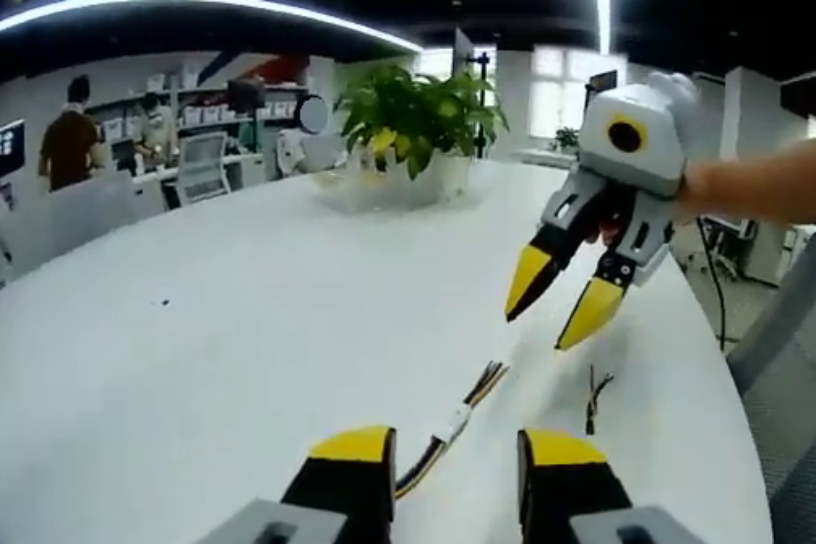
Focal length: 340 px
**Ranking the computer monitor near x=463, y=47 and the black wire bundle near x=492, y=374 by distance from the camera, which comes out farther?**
computer monitor

